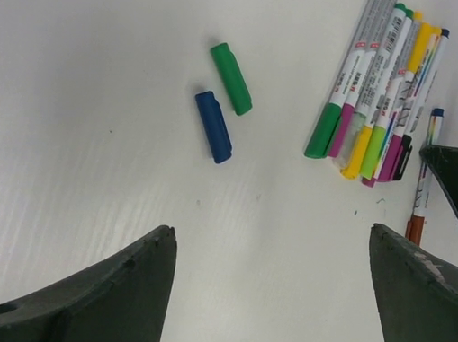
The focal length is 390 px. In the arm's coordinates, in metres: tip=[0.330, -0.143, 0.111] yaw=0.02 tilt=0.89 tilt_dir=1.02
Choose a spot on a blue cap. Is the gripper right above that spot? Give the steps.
Blue cap: at (208, 105)
Spot straight below the gripper: (178, 190)
Offset right in the picture ~ 0.017 m
Offset up in the picture ~ 0.050 m
Picture right, in the arm's axes = (cos(yaw), sin(yaw)) = (cos(0.02), sin(0.02)) = (1.000, 0.020)
Picture up, in the arm's axes = (-sin(yaw), cos(yaw)) = (-0.020, 1.000)
Move = offset right * picture right + offset up * picture up = 0.017 * (1.000, 0.020) + 0.050 * (-0.020, 1.000) = (0.016, 0.050) m
Goal = tip + move = (0.330, -0.143) + (0.016, 0.050) = (0.346, -0.093) m
Distance to move = sqrt(0.016**2 + 0.050**2) = 0.052 m
Lined up (within 0.02 m)? 0.052 >= 0.02, so no
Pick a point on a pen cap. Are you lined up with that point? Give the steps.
Pen cap: at (224, 59)
Spot straight below the gripper: (178, 190)
Offset right in the picture ~ 0.028 m
Offset up in the picture ~ 0.075 m
Picture right, in the arm's axes = (cos(yaw), sin(yaw)) = (cos(0.02), sin(0.02)) = (1.000, 0.020)
Picture up, in the arm's axes = (-sin(yaw), cos(yaw)) = (-0.020, 1.000)
Move = offset right * picture right + offset up * picture up = 0.028 * (1.000, 0.020) + 0.075 * (-0.020, 1.000) = (0.026, 0.076) m
Goal = tip + move = (0.330, -0.143) + (0.026, 0.076) = (0.356, -0.067) m
Distance to move = sqrt(0.026**2 + 0.076**2) = 0.080 m
Lined up (within 0.02 m)? 0.080 >= 0.02, so no
